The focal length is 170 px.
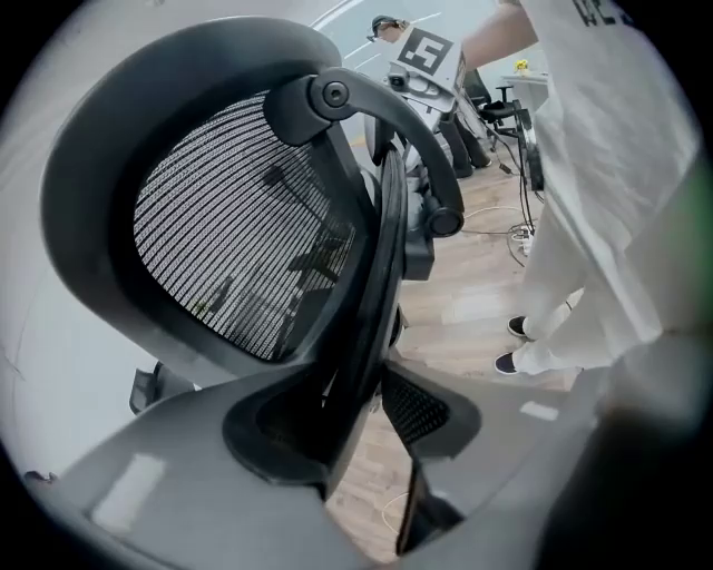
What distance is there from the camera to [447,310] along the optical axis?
95.4 centimetres

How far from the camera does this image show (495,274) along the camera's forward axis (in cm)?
86.9

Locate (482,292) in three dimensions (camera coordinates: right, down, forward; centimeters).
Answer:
(77.8, 6.5, 86.9)

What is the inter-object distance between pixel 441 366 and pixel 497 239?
0.945 metres

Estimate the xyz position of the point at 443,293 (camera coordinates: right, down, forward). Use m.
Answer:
(0.591, 0.078, 1.025)

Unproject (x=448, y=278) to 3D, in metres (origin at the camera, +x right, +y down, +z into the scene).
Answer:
(0.644, -0.019, 1.058)

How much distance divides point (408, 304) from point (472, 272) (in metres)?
0.490

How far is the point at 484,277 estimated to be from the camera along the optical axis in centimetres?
90.6

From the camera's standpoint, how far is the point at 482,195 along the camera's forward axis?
121.4 cm

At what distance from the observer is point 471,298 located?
2.930 feet

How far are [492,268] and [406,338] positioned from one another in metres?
0.726

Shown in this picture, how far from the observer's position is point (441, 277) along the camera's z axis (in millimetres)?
1090

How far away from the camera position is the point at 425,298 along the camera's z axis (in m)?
1.089

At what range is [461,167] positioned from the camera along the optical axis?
139.0 centimetres

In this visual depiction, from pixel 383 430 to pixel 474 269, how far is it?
1132 millimetres

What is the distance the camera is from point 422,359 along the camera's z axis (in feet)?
2.931
